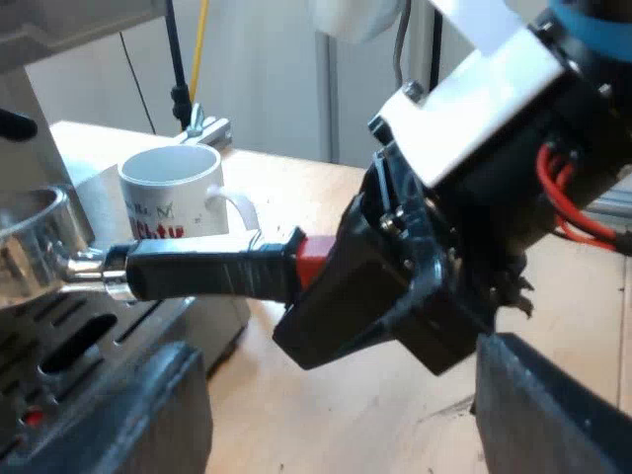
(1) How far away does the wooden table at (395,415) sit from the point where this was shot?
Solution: About 375 millimeters.
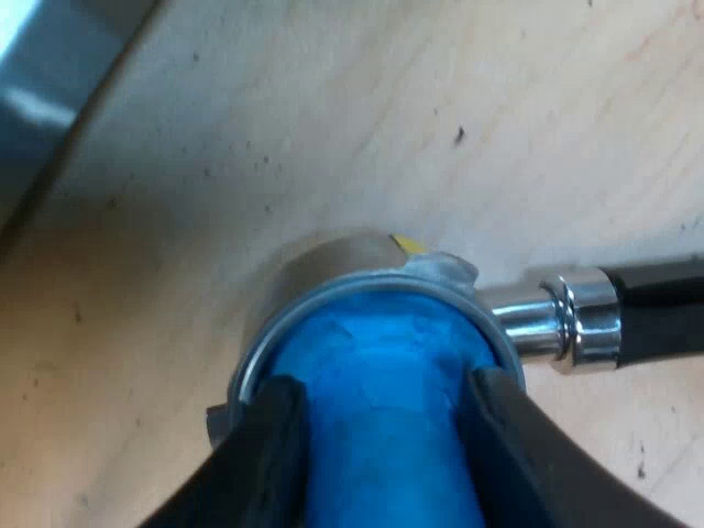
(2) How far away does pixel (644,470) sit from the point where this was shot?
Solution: About 186 millimeters.
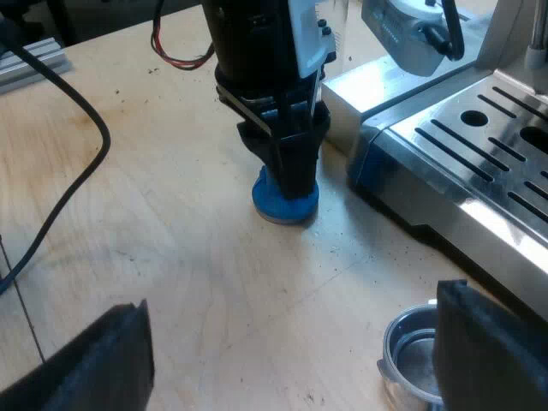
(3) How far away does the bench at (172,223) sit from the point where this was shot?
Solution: About 393 millimeters.
